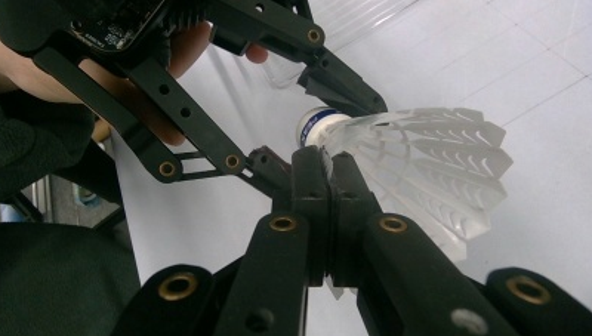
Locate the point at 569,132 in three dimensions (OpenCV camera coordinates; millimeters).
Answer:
(168, -22, 197)

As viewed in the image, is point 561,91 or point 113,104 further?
point 561,91

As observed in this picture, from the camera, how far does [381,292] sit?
2.41 inches

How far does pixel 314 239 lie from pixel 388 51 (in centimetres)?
22.0

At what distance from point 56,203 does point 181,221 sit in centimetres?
123.9

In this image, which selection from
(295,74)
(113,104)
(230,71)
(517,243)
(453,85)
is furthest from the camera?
(230,71)

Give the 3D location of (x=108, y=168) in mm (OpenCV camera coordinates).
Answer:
(-281, 0, 479)

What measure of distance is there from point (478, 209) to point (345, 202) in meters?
0.061

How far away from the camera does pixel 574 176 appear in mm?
188

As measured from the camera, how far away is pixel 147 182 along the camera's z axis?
0.921ft

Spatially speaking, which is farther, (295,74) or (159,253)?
(295,74)

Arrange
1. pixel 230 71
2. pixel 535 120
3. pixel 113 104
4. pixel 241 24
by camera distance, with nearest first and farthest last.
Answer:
pixel 113 104, pixel 241 24, pixel 535 120, pixel 230 71

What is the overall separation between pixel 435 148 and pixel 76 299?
0.317m

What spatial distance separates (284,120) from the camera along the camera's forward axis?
26.1cm

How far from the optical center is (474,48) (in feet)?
0.775

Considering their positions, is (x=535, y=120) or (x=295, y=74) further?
(x=295, y=74)

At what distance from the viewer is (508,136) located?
0.678 feet

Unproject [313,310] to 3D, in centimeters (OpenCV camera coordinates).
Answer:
(1.1, 9.0, 20.3)

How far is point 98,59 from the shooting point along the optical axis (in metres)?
0.108

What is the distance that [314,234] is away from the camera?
81 millimetres

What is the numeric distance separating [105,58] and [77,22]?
0.012 metres

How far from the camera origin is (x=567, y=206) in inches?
7.22

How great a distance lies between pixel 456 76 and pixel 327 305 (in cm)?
18.3
